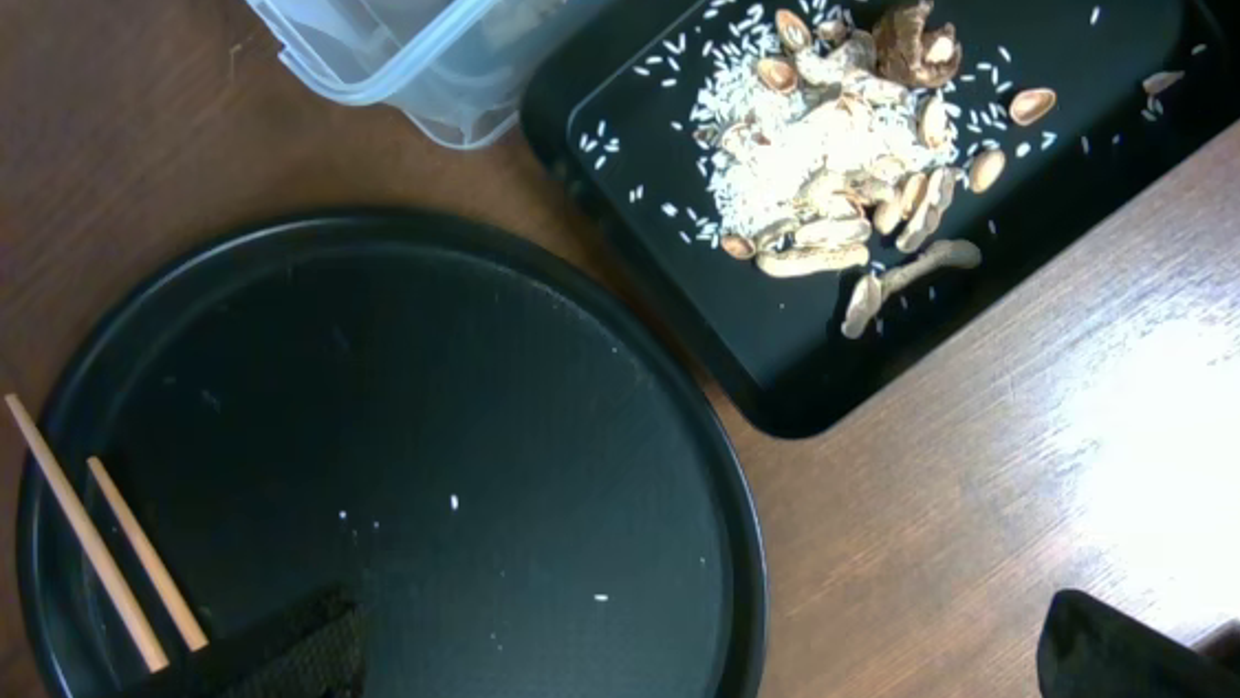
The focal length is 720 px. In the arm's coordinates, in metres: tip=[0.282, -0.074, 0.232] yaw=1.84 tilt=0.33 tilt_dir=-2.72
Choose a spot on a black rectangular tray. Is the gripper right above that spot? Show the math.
Black rectangular tray: at (756, 322)
Going straight down, the gripper lands at: (726, 394)
Offset right in the picture ~ 0.013 m
Offset up in the picture ~ 0.031 m
Picture right, in the arm's axes = (cos(yaw), sin(yaw)) = (cos(1.84), sin(1.84)) = (-0.266, 0.964)
Picture up, in the arm's axes = (-sin(yaw), cos(yaw)) = (-0.964, -0.266)
Move = offset right * picture right + offset up * picture up = 0.013 * (-0.266, 0.964) + 0.031 * (-0.964, -0.266) = (-0.033, 0.004) m
Target = tip + move = (0.282, -0.074) + (-0.033, 0.004) = (0.249, -0.070) m
Length of the move = sqrt((-0.033)**2 + 0.004**2) = 0.033 m
Lined up (within 0.02 m)? 0.033 >= 0.02, so no
